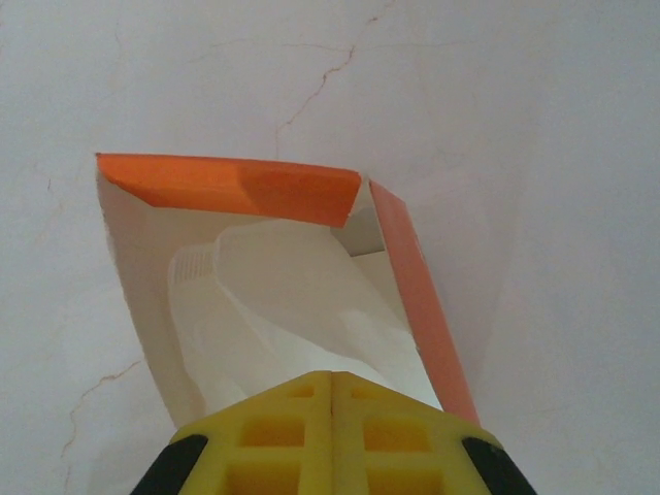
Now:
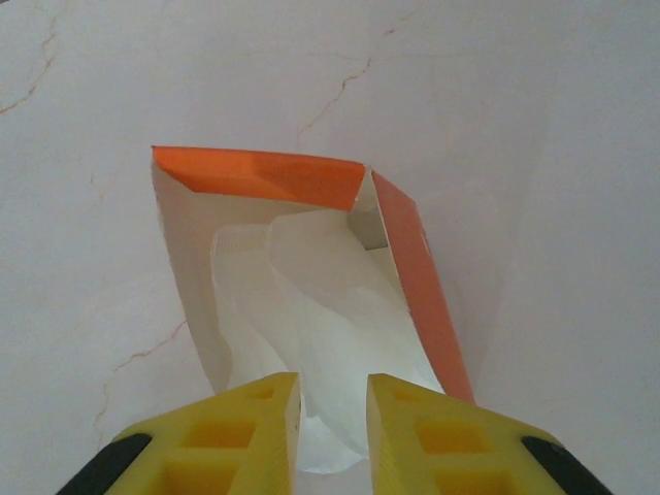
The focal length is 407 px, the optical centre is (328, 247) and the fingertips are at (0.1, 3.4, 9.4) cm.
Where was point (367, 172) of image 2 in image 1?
[364, 183]
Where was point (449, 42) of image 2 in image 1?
[435, 31]
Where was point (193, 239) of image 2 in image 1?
[152, 263]
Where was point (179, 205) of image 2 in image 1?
[133, 224]
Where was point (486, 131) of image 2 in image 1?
[477, 126]
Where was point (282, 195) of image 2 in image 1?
[260, 210]
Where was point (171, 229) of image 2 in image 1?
[124, 253]
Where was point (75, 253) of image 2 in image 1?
[34, 268]
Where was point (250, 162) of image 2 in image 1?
[218, 171]
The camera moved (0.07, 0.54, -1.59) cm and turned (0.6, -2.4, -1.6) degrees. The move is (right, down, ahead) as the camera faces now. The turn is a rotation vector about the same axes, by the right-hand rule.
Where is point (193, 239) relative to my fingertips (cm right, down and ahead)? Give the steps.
In image 1: (152, 263)
Lens distortion: small
With the camera's turn undone = (152, 263) rotated by (-0.6, 2.4, 1.6) degrees = (171, 262)
Shift in y = 262 - 239 = 23 px
Pixels from centre = 262 - 247 = 15 px
Depth = (focal length * move down - pixels from centre * move ahead) / shift = (407 * 0.54 - 15 * (-1.59)) / 23 = (219.78 - (-23.85)) / 23 = 243.63 / 23 = 10.6 cm
Right of the camera = (x - centre x) * depth / focal length = (193 - 328) * 10.6 / 407 = -3.5 cm
Down from the camera = (y - centre y) * depth / focal length = (239 - 247) * 10.6 / 407 = -0.2 cm
Offset = (right, down, depth) - fingertips = (-3.5, -0.2, 10.6) - (0.1, 3.4, 9.4) = (-3.6, -3.6, 1.2) cm
If I closed now, would that point be between the fingertips? no
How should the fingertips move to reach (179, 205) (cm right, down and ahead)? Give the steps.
In image 1: (133, 224)
Lens distortion: small
With the camera's turn undone = (133, 224) rotated by (-0.6, 2.4, 1.6) degrees = (154, 224)
Shift in x = 154 - 179 = -25 px
Pixels from centre = 154 - 328 = -174 px
Depth = (focal length * move right - pixels from centre * move ahead) / shift = (407 * 0.07 - (-174) * (-1.59)) / (-25) = (28.49 - 276.66) / (-25) = -248.17 / (-25) = 9.9 cm
Right of the camera = (x - centre x) * depth / focal length = (179 - 328) * 9.9 / 407 = -3.6 cm
Down from the camera = (y - centre y) * depth / focal length = (205 - 247) * 9.9 / 407 = -1.0 cm
Offset = (right, down, depth) - fingertips = (-3.6, -1.0, 9.9) - (0.1, 3.4, 9.4) = (-3.7, -4.4, 0.5) cm
If I closed now, would that point be between the fingertips? no
